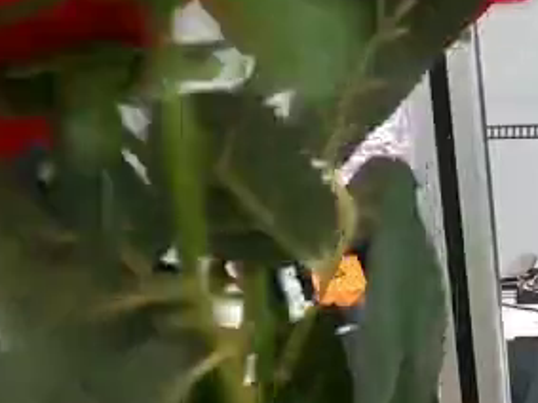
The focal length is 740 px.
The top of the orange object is 27.8 cm above the tabletop.
